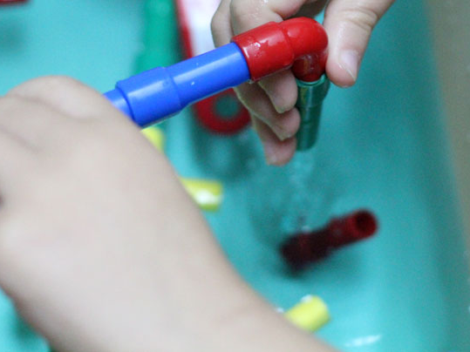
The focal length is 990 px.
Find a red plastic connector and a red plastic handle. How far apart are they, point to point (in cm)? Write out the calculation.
Red plastic connector: pixel (328, 239), depth ≈ 48.9 cm
Red plastic handle: pixel (216, 117), depth ≈ 52.4 cm
Offset in the image plane ≈ 8.2 cm
Depth offset = 52.4 - 48.9 = 3.5 cm
Total distance = sqrt(offset in the image plane^2 + depth offset^2) = sqrt(8.2^2 + 3.5^2) = 8.9 cm
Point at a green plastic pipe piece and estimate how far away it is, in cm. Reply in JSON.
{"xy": [158, 27], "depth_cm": 53.4}
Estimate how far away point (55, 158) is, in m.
0.321
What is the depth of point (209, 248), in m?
0.328
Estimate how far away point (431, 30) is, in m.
0.534
